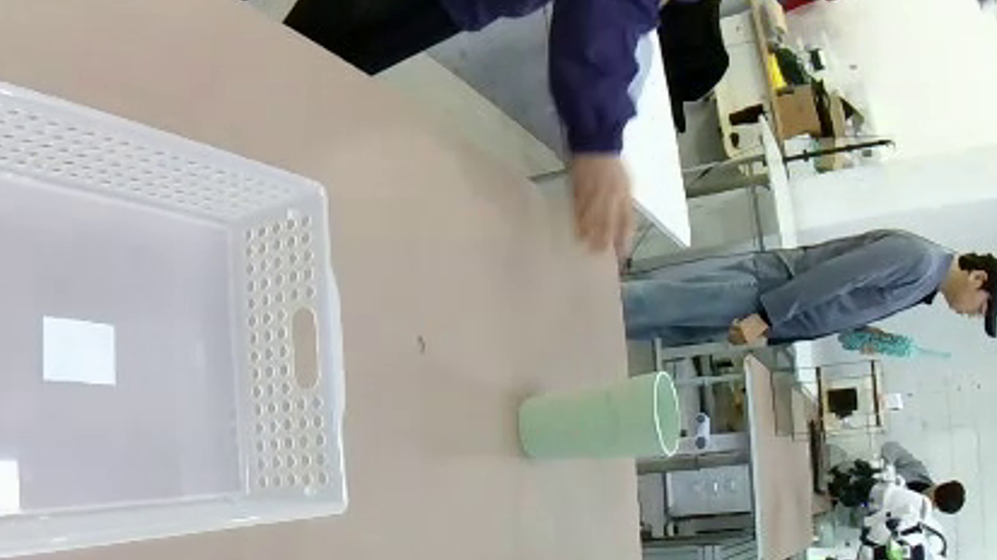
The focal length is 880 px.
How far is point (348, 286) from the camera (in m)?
0.682
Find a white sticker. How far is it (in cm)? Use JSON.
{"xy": [78, 348], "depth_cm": 46.4}
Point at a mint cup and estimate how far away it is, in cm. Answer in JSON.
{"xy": [631, 416], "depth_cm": 85.2}
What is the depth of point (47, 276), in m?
0.451
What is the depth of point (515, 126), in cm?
326.3
